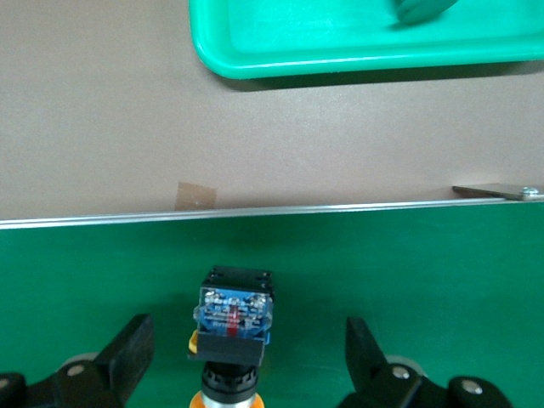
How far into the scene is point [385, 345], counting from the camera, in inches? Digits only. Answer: 7.0
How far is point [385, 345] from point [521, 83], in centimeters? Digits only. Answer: 19.8
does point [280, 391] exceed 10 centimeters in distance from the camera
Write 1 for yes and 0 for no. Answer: 1
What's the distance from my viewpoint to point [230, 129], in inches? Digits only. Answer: 9.3
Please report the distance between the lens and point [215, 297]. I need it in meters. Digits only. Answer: 0.143
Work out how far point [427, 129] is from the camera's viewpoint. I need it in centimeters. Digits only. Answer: 23.0
